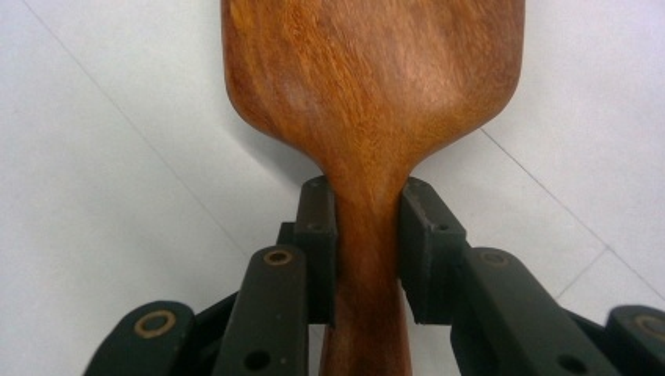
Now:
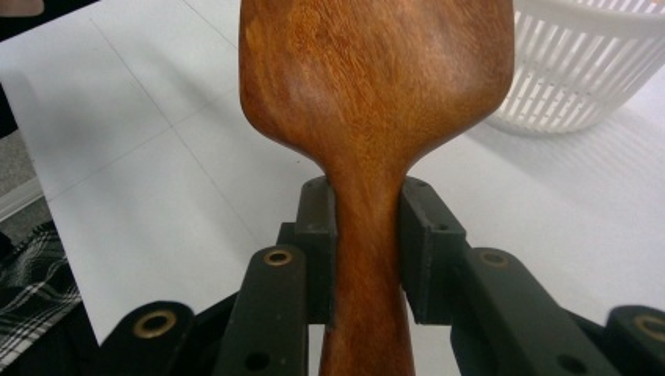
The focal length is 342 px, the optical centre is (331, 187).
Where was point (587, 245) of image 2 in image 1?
[648, 65]
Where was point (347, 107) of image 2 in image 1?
moved
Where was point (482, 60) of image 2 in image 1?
moved
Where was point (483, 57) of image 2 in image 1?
moved
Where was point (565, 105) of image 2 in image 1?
out of view
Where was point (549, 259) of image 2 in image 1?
[580, 93]
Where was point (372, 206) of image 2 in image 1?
moved
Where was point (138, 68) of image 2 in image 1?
out of view
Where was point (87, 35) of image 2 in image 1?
out of view
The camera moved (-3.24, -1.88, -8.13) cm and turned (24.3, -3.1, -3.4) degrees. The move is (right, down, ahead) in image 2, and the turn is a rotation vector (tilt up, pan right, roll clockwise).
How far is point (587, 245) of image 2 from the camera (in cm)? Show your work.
In image 1: (648, 65)
Lens distortion: small
Corrected for the turn = (648, 65) rotated by (-24.3, 3.1, 3.4) degrees = (670, 232)
Parallax in x = 670 − 587 = 83 px
Pixels from centre = 670 − 331 = 339 px
Depth = (focal length × move right − pixels from centre × move ahead) / parallax = (342 × (-3.24) − 339 × (-8.13)) / 83 = (-1108.08 − (-2756.07)) / 83 = 1647.99 / 83 = 19.9 cm
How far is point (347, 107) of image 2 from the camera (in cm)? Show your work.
In image 1: it moved, so can't triangulate
Depth by eye ≈ 8.3 cm
